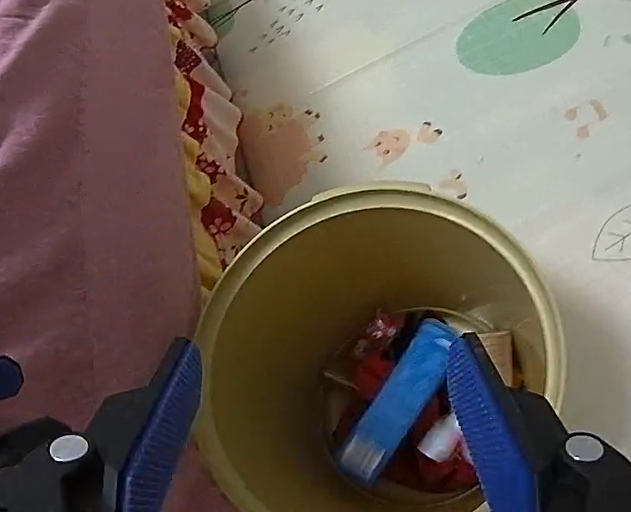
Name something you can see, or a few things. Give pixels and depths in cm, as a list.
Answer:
- tan round bin (239, 323): 45.0 cm
- blue nasal spray box (403, 401): 51.5 cm

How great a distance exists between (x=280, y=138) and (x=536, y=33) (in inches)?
17.61

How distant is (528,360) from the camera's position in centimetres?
45.9

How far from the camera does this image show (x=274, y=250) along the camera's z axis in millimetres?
439

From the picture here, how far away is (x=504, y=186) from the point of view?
0.658 meters

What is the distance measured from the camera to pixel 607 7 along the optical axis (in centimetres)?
67.8

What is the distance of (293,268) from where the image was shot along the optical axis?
46.8 centimetres

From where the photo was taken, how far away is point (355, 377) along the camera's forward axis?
60.1 cm

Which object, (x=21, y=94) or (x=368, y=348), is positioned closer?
(x=21, y=94)

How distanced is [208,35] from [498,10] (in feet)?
1.600

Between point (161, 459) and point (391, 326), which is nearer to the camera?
point (161, 459)

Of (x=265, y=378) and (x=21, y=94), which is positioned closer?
(x=21, y=94)

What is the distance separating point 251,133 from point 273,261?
0.480 m

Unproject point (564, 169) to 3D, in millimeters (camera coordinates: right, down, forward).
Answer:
(326, -109, 631)

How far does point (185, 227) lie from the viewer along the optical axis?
477mm

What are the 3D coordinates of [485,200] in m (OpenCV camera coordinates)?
(0.223, -0.071, 0.664)

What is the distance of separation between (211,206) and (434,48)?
47.1 centimetres

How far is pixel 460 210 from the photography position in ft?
1.285
